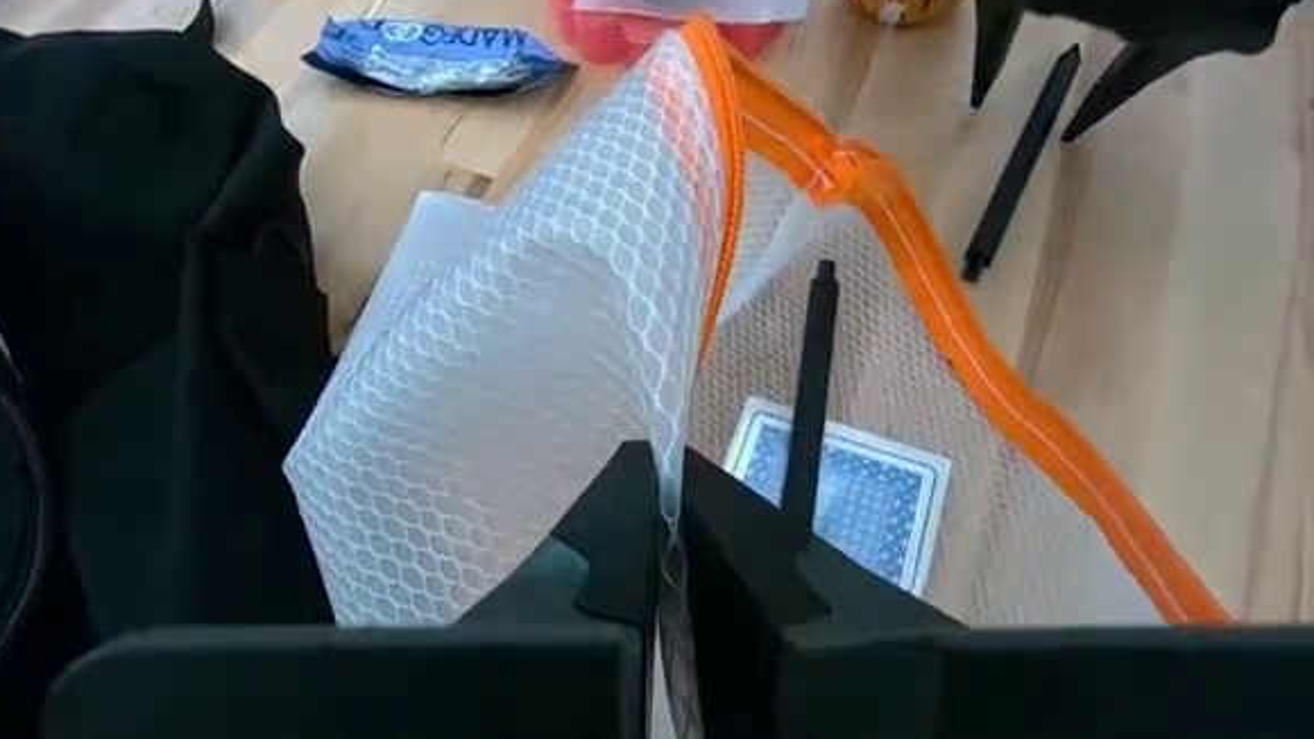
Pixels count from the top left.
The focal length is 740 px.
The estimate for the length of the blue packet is 133 mm.
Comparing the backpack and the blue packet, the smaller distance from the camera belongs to the backpack.
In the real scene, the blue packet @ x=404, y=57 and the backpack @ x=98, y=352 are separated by 197 mm, point to point.
